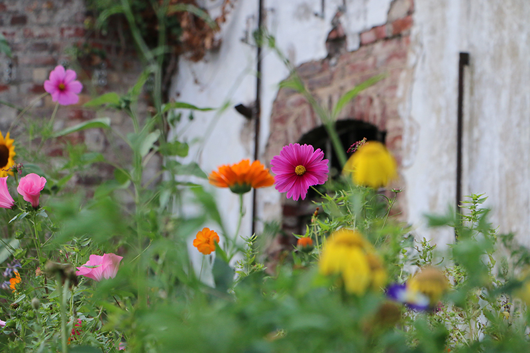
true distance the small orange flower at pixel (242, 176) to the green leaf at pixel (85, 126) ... 33 centimeters
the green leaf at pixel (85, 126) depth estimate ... 105 centimeters
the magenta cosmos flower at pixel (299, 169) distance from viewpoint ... 84 centimeters
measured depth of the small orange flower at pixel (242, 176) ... 81 centimeters
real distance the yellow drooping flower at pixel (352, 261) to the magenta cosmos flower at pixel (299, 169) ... 28 centimeters
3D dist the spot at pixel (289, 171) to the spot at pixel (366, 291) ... 29 centimeters
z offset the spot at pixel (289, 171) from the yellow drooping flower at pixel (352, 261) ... 28 centimeters
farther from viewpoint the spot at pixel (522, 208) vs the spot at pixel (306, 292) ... The spot at pixel (522, 208)
